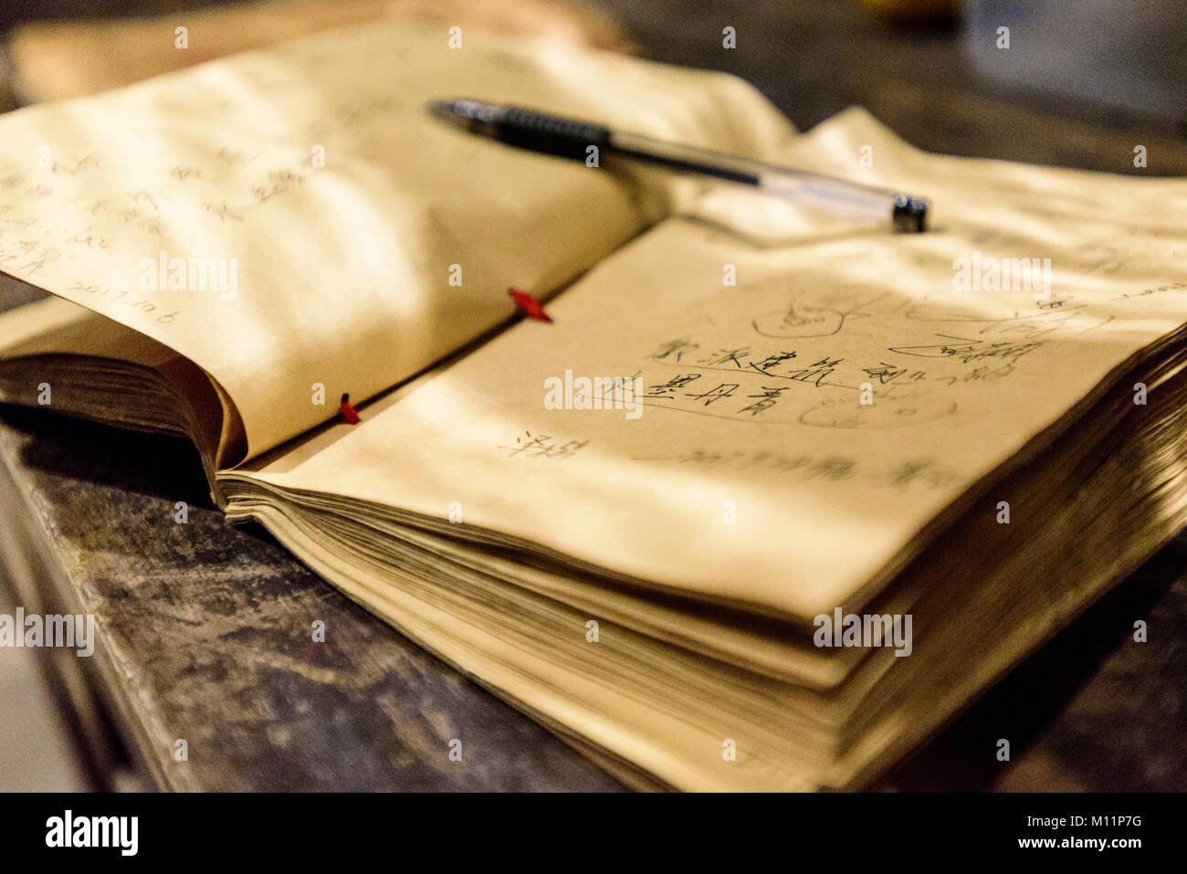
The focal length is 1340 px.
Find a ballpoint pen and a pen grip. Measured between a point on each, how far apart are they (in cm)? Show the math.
Ballpoint pen: pixel (681, 161), depth ≈ 37.5 cm
Pen grip: pixel (550, 133), depth ≈ 38.2 cm
Offset across the image ≈ 3.8 cm
Depth offset = 38.2 - 37.5 = 0.7 cm
Distance = √(offset across the image² + depth offset²) = √(3.8² + 0.7²) = 3.9 cm
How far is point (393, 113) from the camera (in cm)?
38.9
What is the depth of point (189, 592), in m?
0.29
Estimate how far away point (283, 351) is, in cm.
30.2
